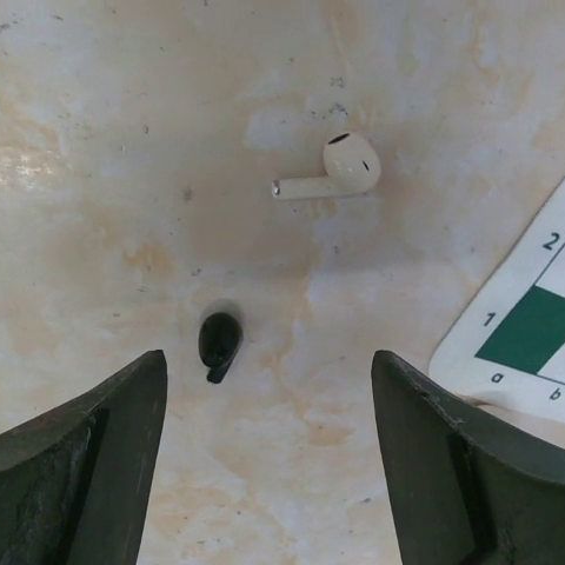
1. What's the distance from my viewpoint to the white earbud at (352, 165)?
1. 31.1 centimeters
2. 14.3 centimeters
2
2. Width of the black earbud at (220, 336) please.
1.4 centimeters
3. What distance separates the black earbud at (220, 336) from the camera?
1. 17.1 centimeters
2. 8.4 centimeters
3. 34.9 centimeters
4. 71.3 centimeters
1
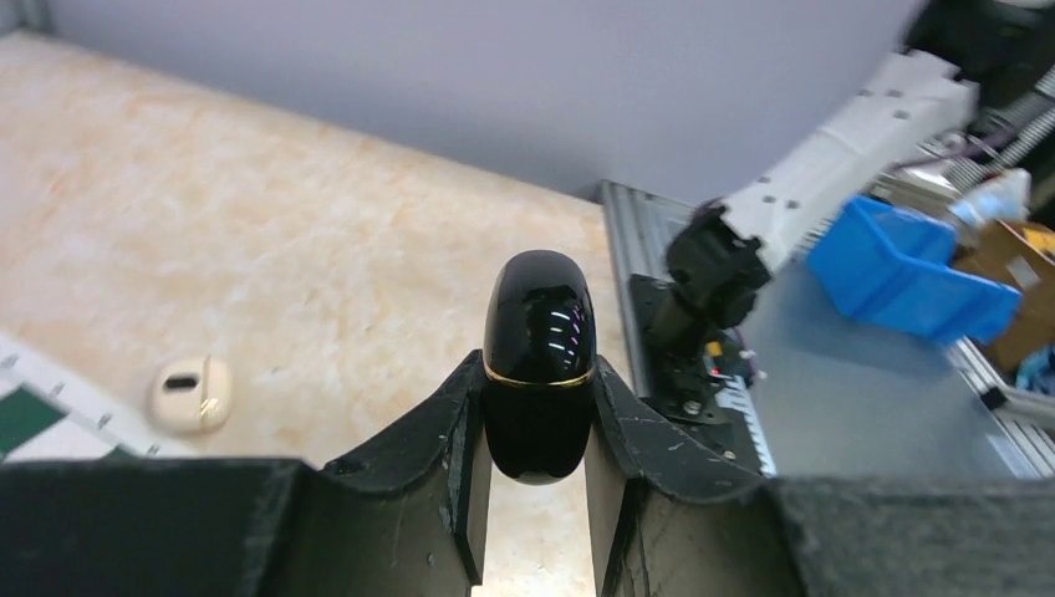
4. What's the distance from my viewpoint to the black oval pod?
1. 17.4 centimeters
2. 11.1 centimeters
2
5. Width of the black oval pod please.
1. 1.2 centimeters
2. 2.4 centimeters
3. 0.6 centimeters
4. 0.3 centimeters
2
